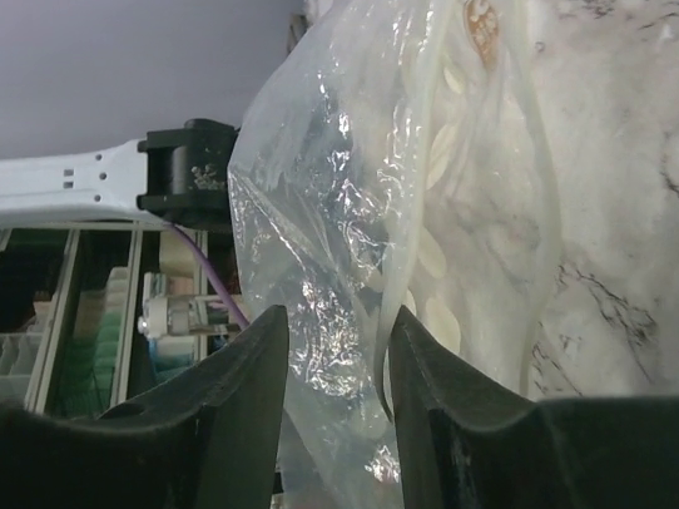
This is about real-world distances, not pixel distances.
Straight-line distance, the spot at [14, 131] to the spot at [120, 237]: 202.7 cm.
Comparing the spot at [120, 237] with the spot at [399, 78], the object at greater depth is the spot at [120, 237].
Going straight from the spot at [20, 70] to the spot at [87, 10] covers 11.7 cm.
The spot at [14, 131] is at a depth of 66.0 cm.
In the depth comparison of the spot at [109, 260] and the spot at [20, 70], the closer one is the spot at [20, 70].
Looking through the camera, the spot at [1, 292] is about 225.9 cm away.
The estimated distance from the spot at [1, 292] to the spot at [109, 260] is 46.7 cm.
The spot at [87, 10] lies at roughly 57.5 cm from the camera.
